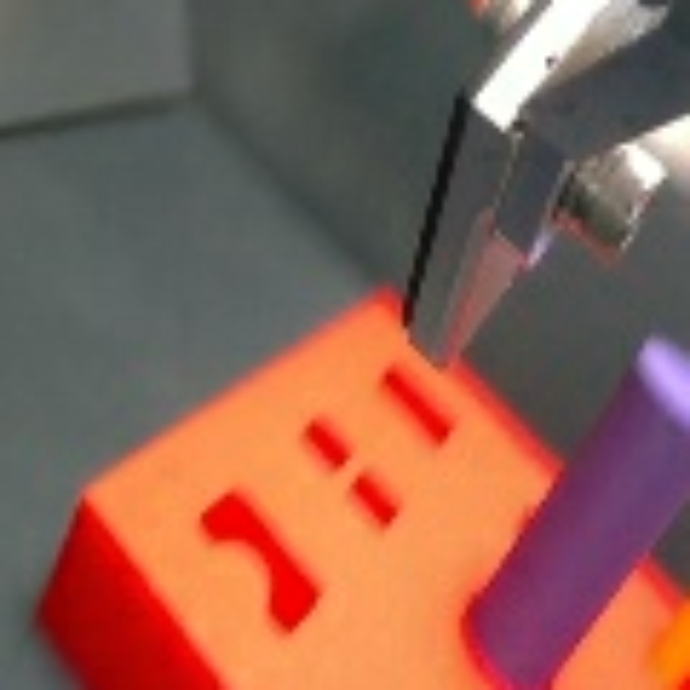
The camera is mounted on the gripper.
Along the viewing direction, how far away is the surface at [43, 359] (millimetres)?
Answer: Approximately 382 mm.
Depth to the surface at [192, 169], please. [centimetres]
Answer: Approximately 56.4 cm.
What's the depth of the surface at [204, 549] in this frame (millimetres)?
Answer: Approximately 294 mm.
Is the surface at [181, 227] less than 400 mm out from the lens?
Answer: No.
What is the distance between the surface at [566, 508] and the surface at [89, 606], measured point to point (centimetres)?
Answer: Approximately 15.9 cm.
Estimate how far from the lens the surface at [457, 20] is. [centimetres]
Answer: Approximately 56.2 cm.
